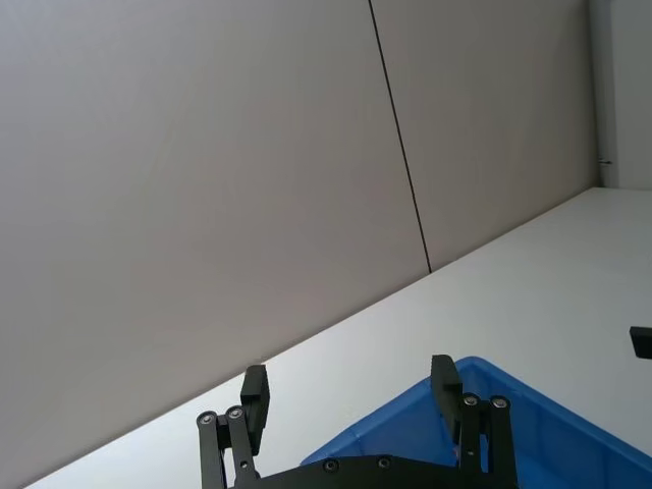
the surface at column 505, row 72 further from lens than the surface at column 218, row 170
Answer: Yes
Depth-wise, which is further back, the surface at column 250, row 337 or the surface at column 28, row 33?
Answer: The surface at column 250, row 337
Tell me how far into the scene the surface at column 52, row 399 sits, measured from the camera.
Answer: 0.432 meters
The surface at column 207, row 292: less than 0.2 meters from camera?
Answer: No
Distance from camera to the surface at column 291, row 75: does it exceed 1 meter?
Answer: No
Distance from the surface at column 291, row 75 to the surface at column 28, row 33?
Answer: 0.271 meters
